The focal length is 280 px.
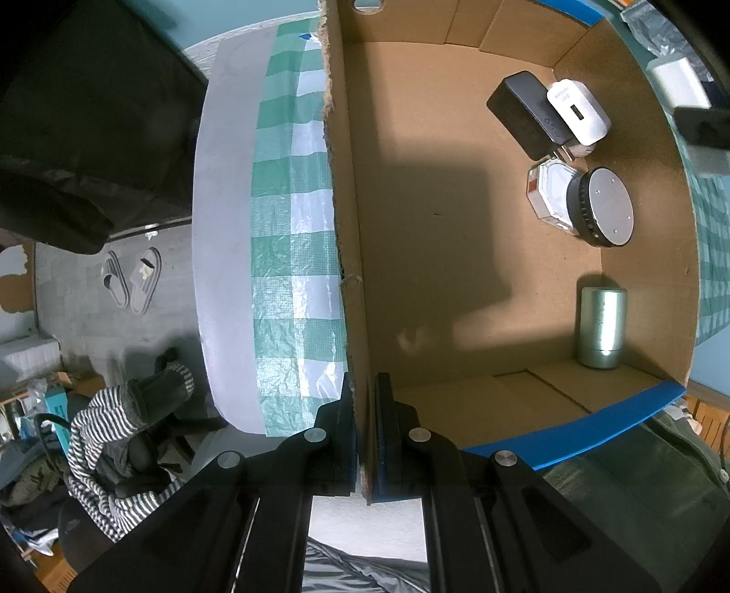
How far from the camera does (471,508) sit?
4.8 cm

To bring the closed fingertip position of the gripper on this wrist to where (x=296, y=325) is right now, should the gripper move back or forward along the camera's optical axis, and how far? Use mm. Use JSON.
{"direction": "forward", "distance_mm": 63}

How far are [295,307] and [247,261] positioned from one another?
0.164 ft

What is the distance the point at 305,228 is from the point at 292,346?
8.4 centimetres

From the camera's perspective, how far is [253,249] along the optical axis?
188 mm

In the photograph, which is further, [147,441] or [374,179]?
[147,441]

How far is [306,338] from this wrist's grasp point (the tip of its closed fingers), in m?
0.07

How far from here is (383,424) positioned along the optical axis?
8.7 centimetres

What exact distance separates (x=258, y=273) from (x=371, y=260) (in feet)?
0.27

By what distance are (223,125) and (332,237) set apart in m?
0.14

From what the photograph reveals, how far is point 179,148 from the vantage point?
545 millimetres

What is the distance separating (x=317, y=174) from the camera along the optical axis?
17.9 cm

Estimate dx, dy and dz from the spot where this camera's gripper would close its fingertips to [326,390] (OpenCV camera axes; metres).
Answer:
(-0.026, 0.026, 0.067)

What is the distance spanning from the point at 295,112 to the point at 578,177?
222 mm

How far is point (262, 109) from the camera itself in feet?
0.57

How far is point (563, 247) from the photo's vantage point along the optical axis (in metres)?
0.18

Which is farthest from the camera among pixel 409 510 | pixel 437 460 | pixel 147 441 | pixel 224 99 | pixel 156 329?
pixel 156 329

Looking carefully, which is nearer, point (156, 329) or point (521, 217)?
point (521, 217)

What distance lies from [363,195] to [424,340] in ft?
0.36

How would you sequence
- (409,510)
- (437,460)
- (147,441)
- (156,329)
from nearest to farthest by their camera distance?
(437,460) < (409,510) < (147,441) < (156,329)

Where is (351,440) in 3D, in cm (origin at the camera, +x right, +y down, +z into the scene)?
(-0.3, 4.2, 8.1)

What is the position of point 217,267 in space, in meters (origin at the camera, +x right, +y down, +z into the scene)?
(-0.110, -0.030, 0.190)

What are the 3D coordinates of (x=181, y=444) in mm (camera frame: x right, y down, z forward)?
(-729, 554, 851)

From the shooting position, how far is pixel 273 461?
0.214ft

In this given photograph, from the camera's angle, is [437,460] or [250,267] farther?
[250,267]

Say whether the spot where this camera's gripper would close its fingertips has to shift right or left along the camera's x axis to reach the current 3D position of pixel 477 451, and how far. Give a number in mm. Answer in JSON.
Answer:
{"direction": "right", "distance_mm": 49}

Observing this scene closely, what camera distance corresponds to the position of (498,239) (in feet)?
0.60
